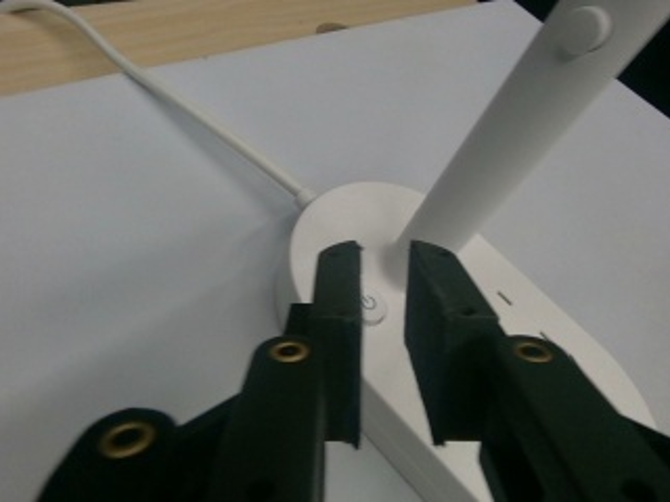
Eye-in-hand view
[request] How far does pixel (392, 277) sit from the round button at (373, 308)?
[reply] Estimated: 1.7 centimeters.
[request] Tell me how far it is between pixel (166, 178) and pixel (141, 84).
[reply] 6.9 centimeters
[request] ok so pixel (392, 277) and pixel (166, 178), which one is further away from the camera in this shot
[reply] Pixel (166, 178).
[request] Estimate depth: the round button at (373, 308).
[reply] Around 17.1 centimeters.
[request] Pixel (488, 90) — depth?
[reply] The depth is 36.1 centimeters.
